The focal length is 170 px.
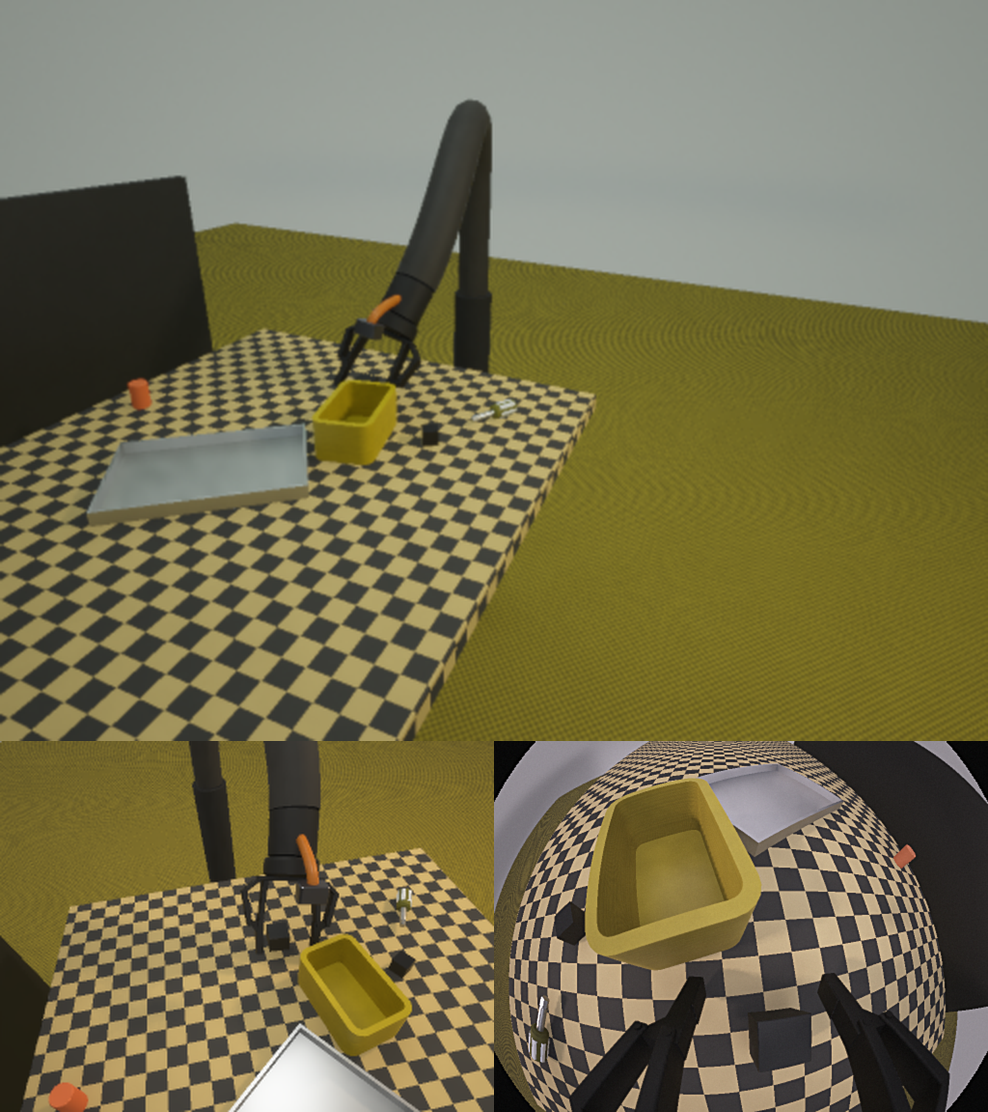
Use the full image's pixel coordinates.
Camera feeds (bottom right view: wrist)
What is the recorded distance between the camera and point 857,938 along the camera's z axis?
0.137 metres

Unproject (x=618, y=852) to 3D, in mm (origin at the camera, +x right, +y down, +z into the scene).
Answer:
(-86, -52, 91)

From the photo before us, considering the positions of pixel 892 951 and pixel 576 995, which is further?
pixel 892 951

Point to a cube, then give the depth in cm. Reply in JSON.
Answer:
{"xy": [779, 1038], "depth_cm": 7.6}

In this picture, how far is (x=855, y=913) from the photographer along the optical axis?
0.480 feet

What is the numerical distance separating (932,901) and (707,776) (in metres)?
0.578

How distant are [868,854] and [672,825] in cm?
25.9

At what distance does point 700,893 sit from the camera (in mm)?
129

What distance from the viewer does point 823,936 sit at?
13.3cm

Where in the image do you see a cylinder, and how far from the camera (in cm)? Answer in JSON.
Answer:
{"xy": [904, 856], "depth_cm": 17.8}

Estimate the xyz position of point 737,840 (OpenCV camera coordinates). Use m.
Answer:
(-0.002, -0.043, 0.079)

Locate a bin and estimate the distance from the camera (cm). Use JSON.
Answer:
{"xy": [668, 878], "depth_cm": 13.0}

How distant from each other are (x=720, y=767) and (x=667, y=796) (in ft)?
0.764

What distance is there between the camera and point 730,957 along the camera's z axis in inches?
4.67

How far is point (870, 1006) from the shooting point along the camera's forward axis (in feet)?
0.382

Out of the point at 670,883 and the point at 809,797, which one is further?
the point at 809,797

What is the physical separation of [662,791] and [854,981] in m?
0.229

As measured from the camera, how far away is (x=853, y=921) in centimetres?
14.3

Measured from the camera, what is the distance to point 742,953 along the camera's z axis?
121 mm

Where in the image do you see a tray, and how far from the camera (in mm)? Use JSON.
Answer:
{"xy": [769, 802], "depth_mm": 187}

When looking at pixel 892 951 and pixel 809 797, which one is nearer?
pixel 892 951
